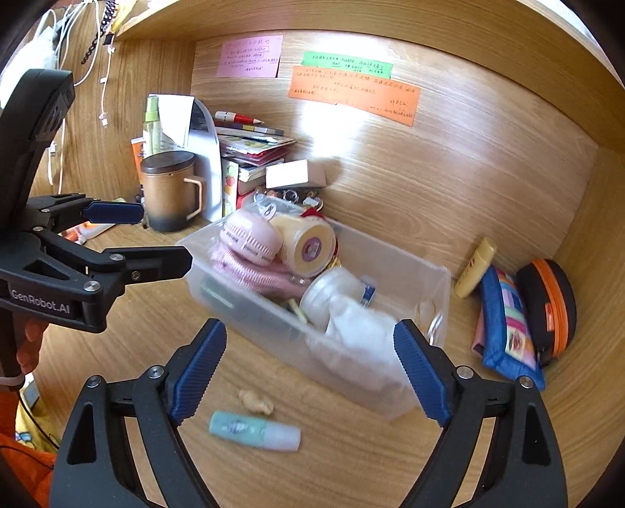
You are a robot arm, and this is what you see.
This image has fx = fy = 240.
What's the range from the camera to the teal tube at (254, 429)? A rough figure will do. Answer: 0.15 m
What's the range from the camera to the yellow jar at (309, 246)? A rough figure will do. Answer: 0.26 m
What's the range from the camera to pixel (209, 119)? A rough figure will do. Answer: 0.26 m
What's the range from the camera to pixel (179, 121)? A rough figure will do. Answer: 0.25 m
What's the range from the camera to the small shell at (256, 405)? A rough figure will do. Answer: 0.17 m
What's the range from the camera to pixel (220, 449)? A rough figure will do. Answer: 0.14 m
